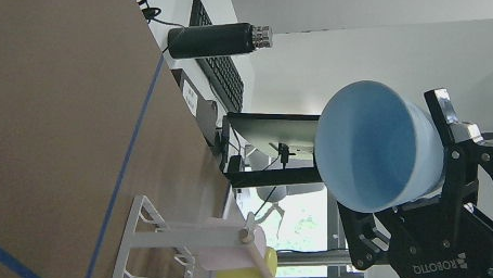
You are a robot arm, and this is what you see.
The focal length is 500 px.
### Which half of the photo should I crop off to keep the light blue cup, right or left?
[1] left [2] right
1

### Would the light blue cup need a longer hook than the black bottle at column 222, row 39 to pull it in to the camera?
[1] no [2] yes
1

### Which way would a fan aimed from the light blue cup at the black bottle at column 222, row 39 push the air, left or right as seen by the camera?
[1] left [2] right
1

